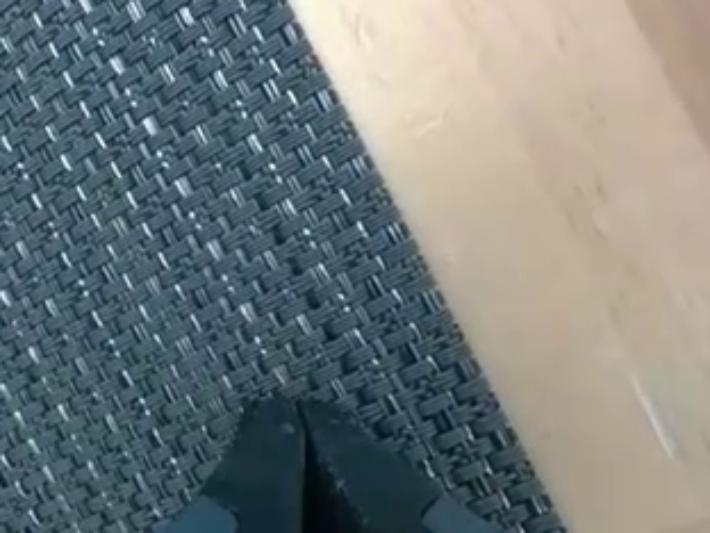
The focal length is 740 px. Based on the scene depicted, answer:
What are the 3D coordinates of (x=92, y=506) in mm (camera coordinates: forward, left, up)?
(106, 40, -37)

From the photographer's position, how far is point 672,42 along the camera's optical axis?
9.1cm

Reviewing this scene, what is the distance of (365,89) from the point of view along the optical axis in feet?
0.304

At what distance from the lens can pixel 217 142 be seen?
0.098 meters

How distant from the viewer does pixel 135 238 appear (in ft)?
0.333

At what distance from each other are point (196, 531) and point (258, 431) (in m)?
0.029

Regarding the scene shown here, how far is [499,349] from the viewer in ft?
0.311

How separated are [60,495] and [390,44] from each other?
0.080 m

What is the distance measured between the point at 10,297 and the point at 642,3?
0.299ft

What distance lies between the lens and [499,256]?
0.308ft

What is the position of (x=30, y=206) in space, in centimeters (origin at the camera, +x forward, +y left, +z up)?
(10.2, 4.7, 0.9)

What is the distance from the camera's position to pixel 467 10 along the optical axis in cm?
9.2

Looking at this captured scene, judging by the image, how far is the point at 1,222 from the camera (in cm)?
10.3

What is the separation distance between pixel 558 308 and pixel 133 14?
0.220ft

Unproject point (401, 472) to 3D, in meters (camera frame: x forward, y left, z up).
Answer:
(0.080, -0.005, -0.022)

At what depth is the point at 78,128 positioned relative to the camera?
10.0 cm

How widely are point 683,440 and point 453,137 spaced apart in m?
0.046
